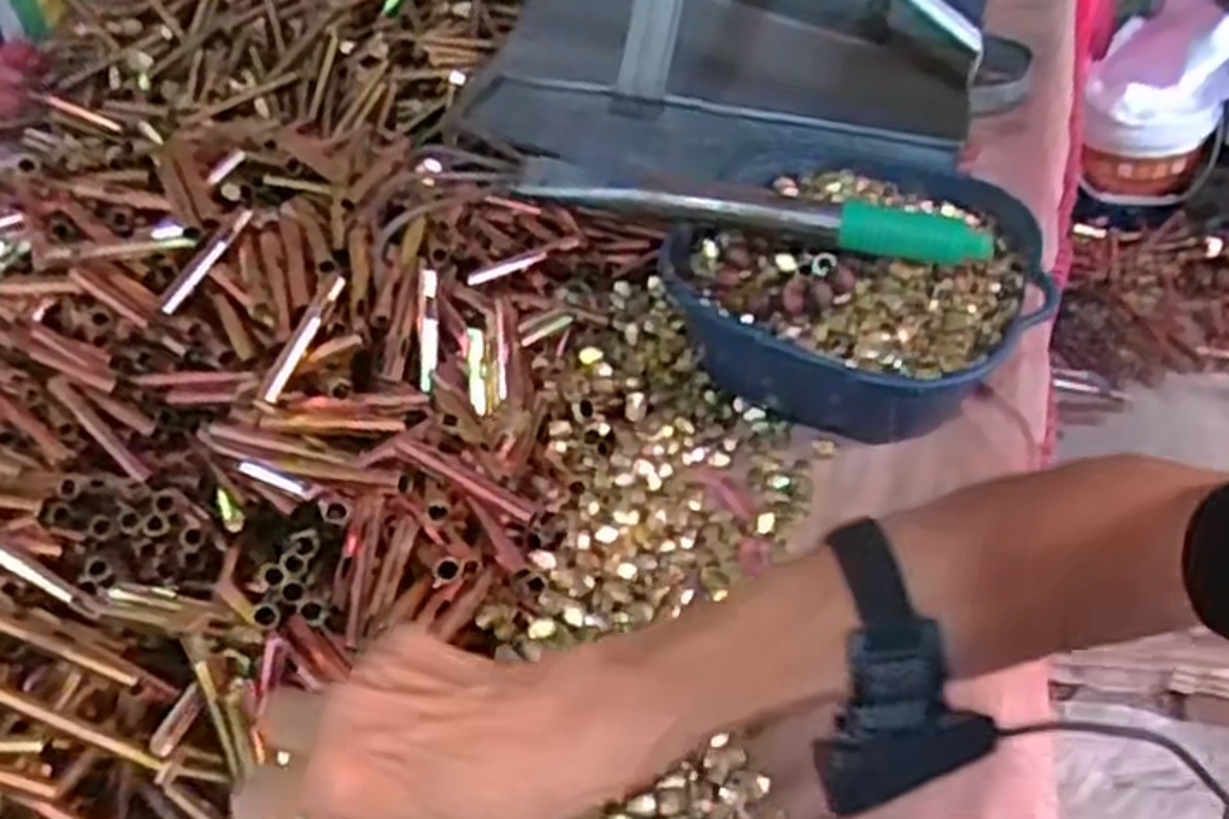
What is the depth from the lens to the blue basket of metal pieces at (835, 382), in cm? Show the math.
Edges: (665, 288), (1056, 288)
True span across the line of sight ≈ 25.0 cm
Apparent span = 1056 - 665 = 391 px
Focal length ≈ 1120 px
Depth = focal length · true span / apparent span = 1120 · 25.0 / 391 = 71.6 cm
